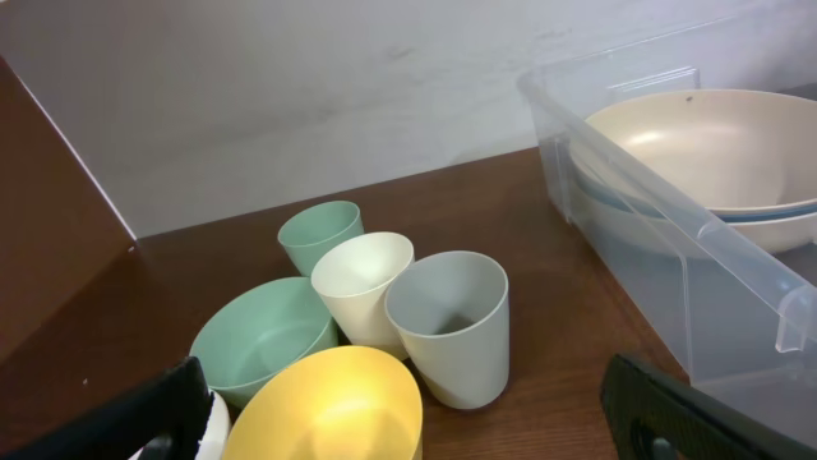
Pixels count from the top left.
Estimate the distance between the camera and the bowl @ <336, 409>. Report lengths in m.
approximately 0.290 m
The bowl @ <336, 409>: lateral and vertical shift needed to align the TCP? Report lengths in m.
0.051 m left; 0.168 m down
Do I correct left or right to get aligned with the cup @ <447, 298>?
right
